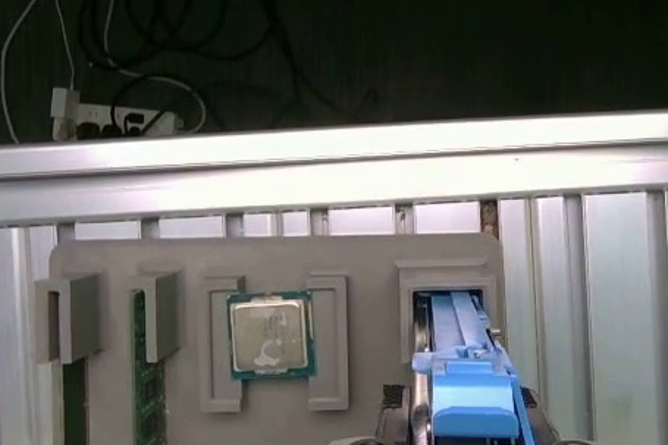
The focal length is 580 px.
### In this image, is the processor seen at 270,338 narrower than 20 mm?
No

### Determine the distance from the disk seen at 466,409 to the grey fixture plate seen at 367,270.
151 mm

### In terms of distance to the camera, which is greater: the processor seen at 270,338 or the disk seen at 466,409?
The processor

